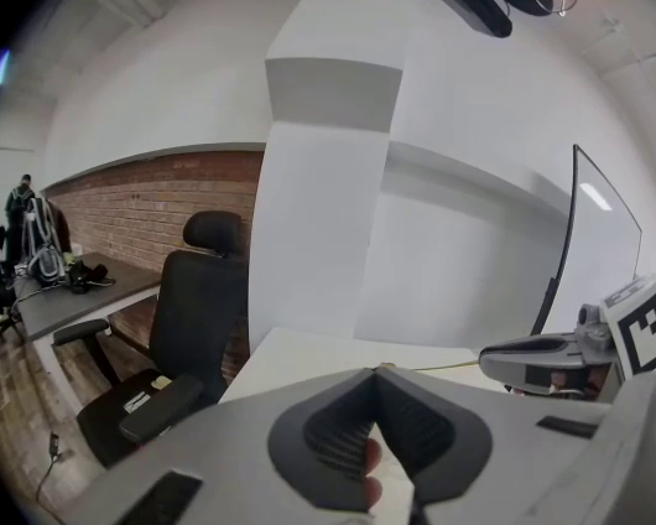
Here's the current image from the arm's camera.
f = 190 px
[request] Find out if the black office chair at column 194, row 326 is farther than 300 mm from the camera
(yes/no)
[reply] yes
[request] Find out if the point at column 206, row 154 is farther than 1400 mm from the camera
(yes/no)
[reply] no
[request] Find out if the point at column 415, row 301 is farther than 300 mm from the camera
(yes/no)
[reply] yes
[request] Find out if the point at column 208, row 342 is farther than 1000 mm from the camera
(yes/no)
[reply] no
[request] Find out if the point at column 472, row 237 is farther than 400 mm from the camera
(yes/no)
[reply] yes
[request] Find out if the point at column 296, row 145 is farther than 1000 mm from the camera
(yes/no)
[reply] no
